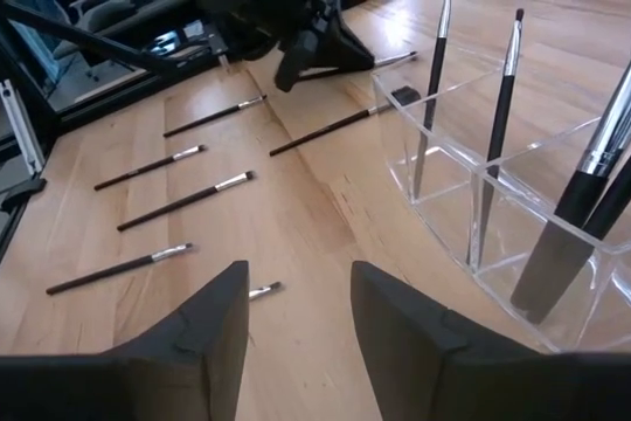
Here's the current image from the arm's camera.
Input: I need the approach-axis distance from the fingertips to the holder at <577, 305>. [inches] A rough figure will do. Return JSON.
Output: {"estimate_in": 2}
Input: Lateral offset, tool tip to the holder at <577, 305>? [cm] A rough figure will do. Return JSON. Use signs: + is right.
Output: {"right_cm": 14}
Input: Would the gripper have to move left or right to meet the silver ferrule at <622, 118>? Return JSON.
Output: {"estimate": "right"}
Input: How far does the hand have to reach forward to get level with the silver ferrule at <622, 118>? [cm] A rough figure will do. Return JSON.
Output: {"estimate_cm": 6}
